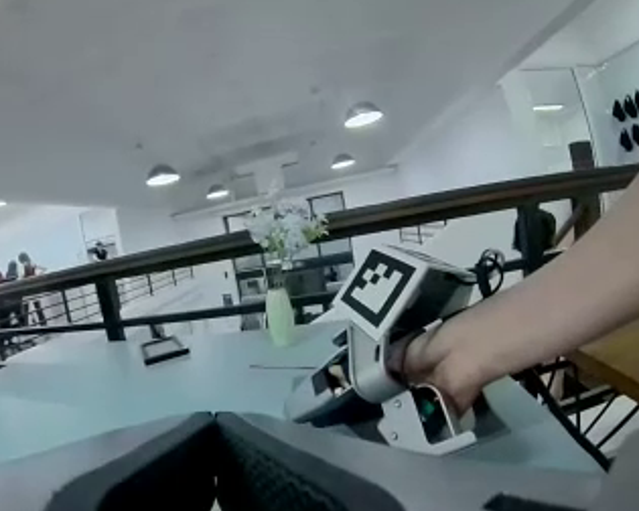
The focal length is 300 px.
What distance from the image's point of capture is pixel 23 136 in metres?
2.137

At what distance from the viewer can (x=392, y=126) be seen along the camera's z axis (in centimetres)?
468.8

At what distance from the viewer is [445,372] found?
0.230 metres

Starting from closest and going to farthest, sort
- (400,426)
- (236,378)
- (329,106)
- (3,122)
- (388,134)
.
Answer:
1. (400,426)
2. (236,378)
3. (3,122)
4. (329,106)
5. (388,134)

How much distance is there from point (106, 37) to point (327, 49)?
7.638 ft

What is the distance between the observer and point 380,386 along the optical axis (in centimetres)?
22.5

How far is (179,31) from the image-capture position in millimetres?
2428

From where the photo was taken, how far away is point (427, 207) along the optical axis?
2.760ft

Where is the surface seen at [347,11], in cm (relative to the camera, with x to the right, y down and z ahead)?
(42.5, -235.3, 265.1)

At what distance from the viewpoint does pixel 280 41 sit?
9.623ft

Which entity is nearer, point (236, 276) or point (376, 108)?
point (376, 108)

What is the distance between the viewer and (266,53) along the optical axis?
3.061m

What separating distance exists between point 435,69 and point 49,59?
14.081 feet

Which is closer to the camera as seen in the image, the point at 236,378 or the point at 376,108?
the point at 236,378

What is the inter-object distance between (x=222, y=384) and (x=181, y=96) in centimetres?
391.9

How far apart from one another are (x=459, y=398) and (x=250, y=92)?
4.162m

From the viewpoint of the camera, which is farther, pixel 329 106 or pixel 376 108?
pixel 329 106

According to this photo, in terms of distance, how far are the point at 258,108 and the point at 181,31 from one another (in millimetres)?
1630

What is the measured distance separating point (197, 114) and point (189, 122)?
0.203 m

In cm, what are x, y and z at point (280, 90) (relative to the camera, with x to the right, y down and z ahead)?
(-39.7, -213.3, 371.2)

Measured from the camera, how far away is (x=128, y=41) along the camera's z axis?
2276 mm

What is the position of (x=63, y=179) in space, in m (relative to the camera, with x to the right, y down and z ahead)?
(-3.161, -1.033, 2.931)

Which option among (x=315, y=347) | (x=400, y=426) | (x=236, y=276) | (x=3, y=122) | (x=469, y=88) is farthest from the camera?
(x=236, y=276)
